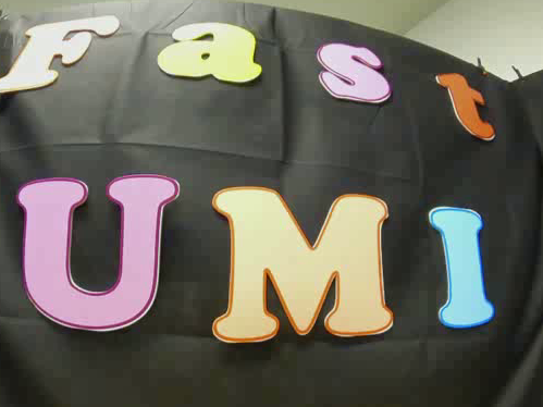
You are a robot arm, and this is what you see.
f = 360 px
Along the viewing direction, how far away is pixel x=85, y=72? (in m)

About 0.740 m

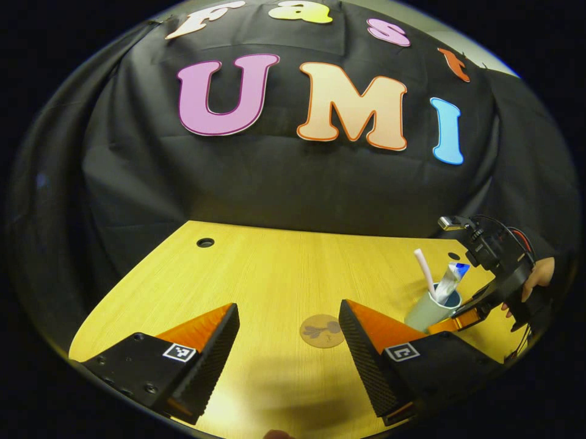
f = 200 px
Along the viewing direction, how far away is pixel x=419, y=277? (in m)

About 0.472 m

